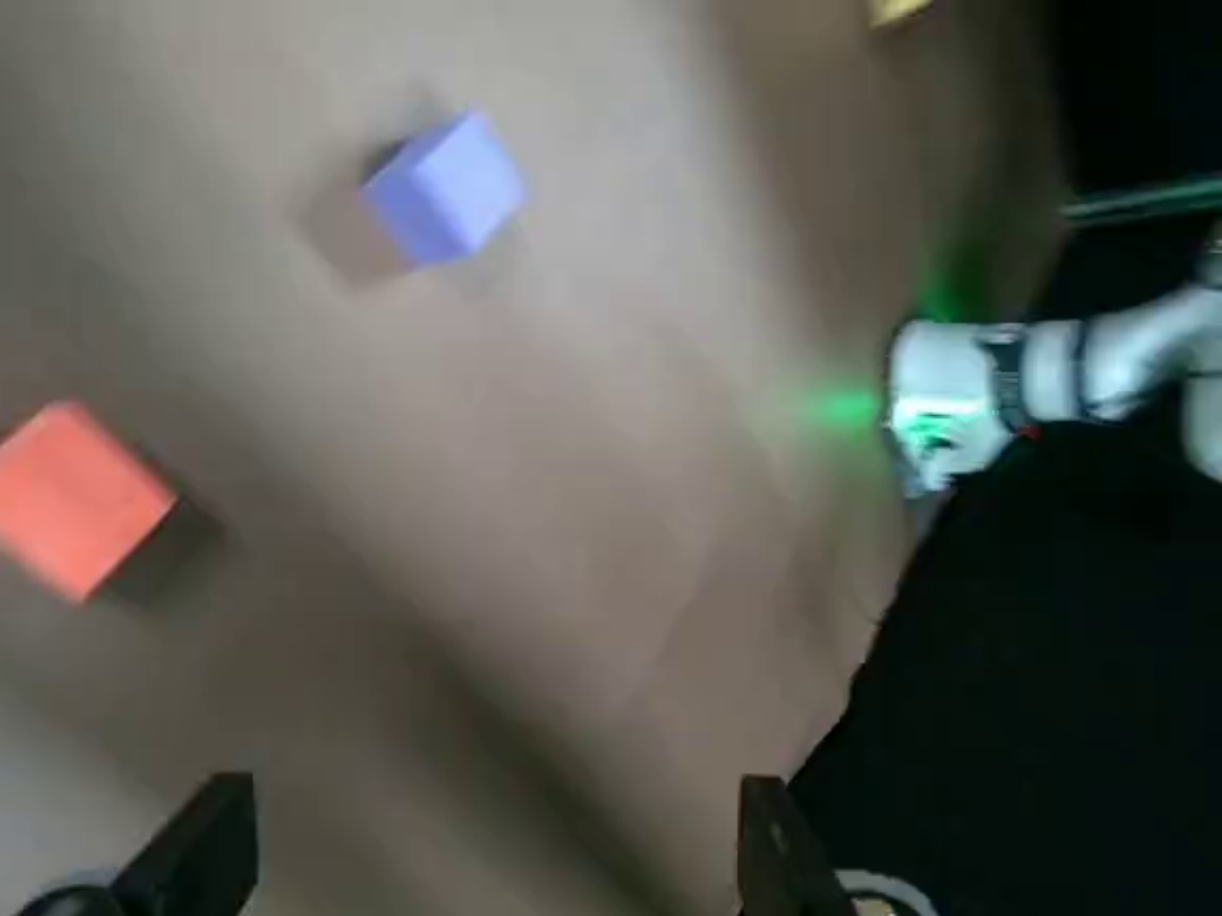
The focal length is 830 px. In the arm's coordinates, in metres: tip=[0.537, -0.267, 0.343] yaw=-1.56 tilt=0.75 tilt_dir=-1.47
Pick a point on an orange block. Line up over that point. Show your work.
Orange block: at (60, 496)
Where the gripper would land: (67, 591)
Offset right in the picture ≈ -0.013 m
Offset up in the picture ≈ 0.049 m
Picture right, in the arm's axes = (cos(yaw), sin(yaw)) = (cos(-1.56), sin(-1.56)) = (0.011, -1.000)
Picture up, in the arm's axes = (-sin(yaw), cos(yaw)) = (1.000, 0.011)
Move = offset right * picture right + offset up * picture up = -0.013 * (0.011, -1.000) + 0.049 * (1.000, 0.011) = (0.049, 0.014) m
Target = tip + move = (0.537, -0.267) + (0.049, 0.014) = (0.586, -0.253) m
Distance to move = sqrt(0.049^2 + 0.014^2) = 0.051 m
Lined up before the move (within 0.02 m)? 0.051 >= 0.02, so no
